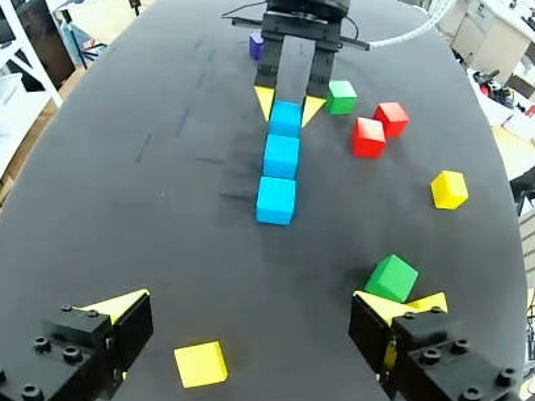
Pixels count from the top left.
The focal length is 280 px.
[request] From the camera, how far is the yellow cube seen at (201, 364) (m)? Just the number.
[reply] 0.164
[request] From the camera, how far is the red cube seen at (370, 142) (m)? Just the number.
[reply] 0.262
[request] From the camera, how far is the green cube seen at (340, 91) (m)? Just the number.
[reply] 0.292
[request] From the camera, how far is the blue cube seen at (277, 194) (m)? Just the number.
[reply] 0.229
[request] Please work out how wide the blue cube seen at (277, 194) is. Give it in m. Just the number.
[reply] 0.031
